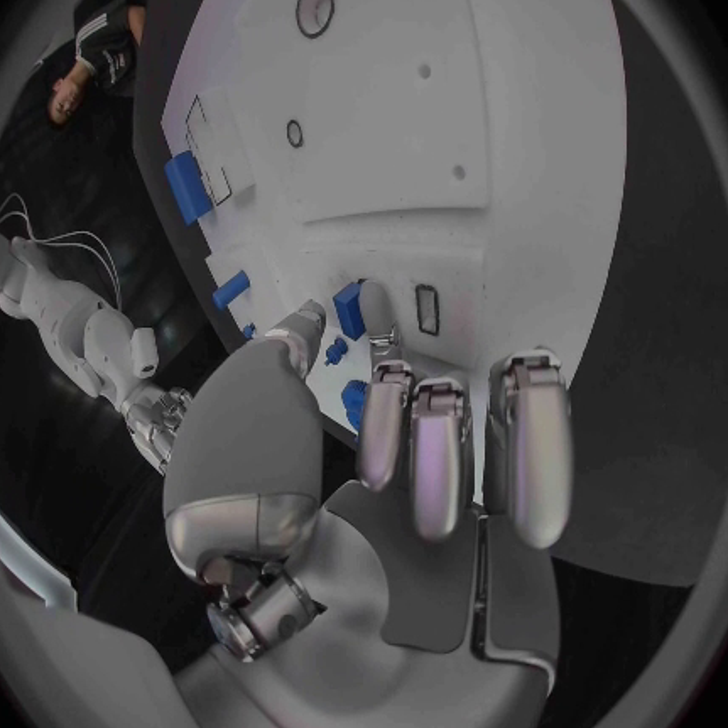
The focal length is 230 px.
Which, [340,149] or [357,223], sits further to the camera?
[357,223]

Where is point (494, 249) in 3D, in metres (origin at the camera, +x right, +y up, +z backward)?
(0.053, 0.037, -0.081)

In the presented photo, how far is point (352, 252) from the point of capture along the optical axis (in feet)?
0.385

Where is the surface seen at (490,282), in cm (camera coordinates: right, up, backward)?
(5.6, 2.8, -9.0)

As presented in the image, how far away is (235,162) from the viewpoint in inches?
4.84

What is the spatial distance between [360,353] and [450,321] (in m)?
0.091

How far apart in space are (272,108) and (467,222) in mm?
112

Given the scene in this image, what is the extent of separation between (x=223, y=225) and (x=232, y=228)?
20mm

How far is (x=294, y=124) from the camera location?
8.8 centimetres

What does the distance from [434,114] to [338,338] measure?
0.147m

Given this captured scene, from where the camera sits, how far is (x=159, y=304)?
79.0cm

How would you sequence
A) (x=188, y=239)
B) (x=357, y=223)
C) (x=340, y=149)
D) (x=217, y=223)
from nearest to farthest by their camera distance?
(x=340, y=149) < (x=357, y=223) < (x=217, y=223) < (x=188, y=239)

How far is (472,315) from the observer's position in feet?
0.317

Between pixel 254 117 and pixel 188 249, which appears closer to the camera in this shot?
pixel 254 117

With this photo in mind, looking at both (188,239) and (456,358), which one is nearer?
(456,358)

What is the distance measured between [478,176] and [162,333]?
1.259m

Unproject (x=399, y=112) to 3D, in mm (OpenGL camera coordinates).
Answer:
(14, 73, -64)

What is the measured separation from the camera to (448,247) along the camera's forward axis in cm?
8.9

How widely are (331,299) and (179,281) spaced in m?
1.117

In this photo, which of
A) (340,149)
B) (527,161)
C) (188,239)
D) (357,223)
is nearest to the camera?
(527,161)

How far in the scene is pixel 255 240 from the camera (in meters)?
0.181

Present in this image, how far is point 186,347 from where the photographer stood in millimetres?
961

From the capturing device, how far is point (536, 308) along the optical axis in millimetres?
82
